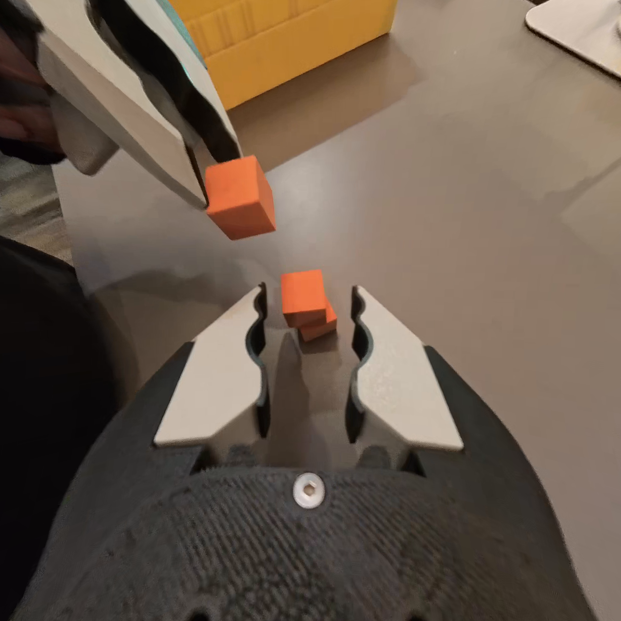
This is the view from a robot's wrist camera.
Query: Please tell me the depth of the point at (366, 89) as seen from the camera. I need it in meters. Round it.
Result: approximately 0.28 m
Query: Please tell me the depth of the point at (414, 440) as seen from the camera. I need it in meters. Round it.
Result: approximately 0.06 m
Query: Please tell me the depth of the point at (410, 429) as seen from the camera. I need it in meters. Round it.
Result: approximately 0.06 m
